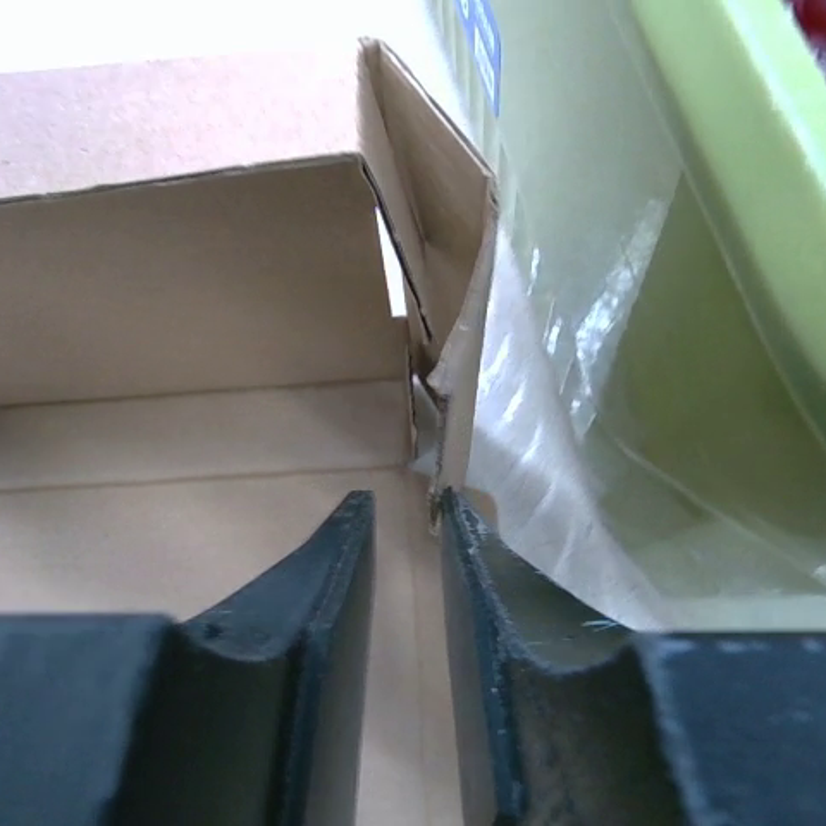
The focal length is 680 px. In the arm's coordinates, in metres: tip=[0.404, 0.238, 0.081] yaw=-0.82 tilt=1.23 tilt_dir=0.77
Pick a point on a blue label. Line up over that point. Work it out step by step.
Blue label: at (484, 35)
Spot straight below the gripper: (415, 553)
Gap right in the image ≈ 0.020 m
Gap up in the image ≈ 0.110 m
Image right, in the arm's axes = (cos(yaw), sin(yaw)) = (cos(-0.82), sin(-0.82)) = (0.682, -0.731)
Image up, in the arm's axes = (-sin(yaw), cos(yaw)) = (0.731, 0.682)
Move = gap right × image right + gap up × image up = 0.020 × (0.682, -0.731) + 0.110 × (0.731, 0.682) = (0.094, 0.060) m
Goal = tip + move = (0.404, 0.238) + (0.094, 0.060) = (0.498, 0.298) m
Distance to move = √(0.094² + 0.060²) = 0.112 m
Lined up before the move (within 0.02 m)? 0.112 ≥ 0.02, so no
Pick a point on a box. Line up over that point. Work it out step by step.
Box: at (135, 360)
Spot straight below the gripper: (415, 553)
Gap right in the image ≈ -0.081 m
Gap up in the image ≈ 0.050 m
Image right, in the arm's axes = (cos(yaw), sin(yaw)) = (cos(-0.82), sin(-0.82)) = (0.682, -0.731)
Image up, in the arm's axes = (-sin(yaw), cos(yaw)) = (0.731, 0.682)
Move = gap right × image right + gap up × image up = -0.081 × (0.682, -0.731) + 0.050 × (0.731, 0.682) = (-0.019, 0.093) m
Goal = tip + move = (0.404, 0.238) + (-0.019, 0.093) = (0.385, 0.331) m
Distance to move = √((-0.019)² + 0.093²) = 0.095 m
Lined up before the move (within 0.02 m)? 0.095 ≥ 0.02, so no
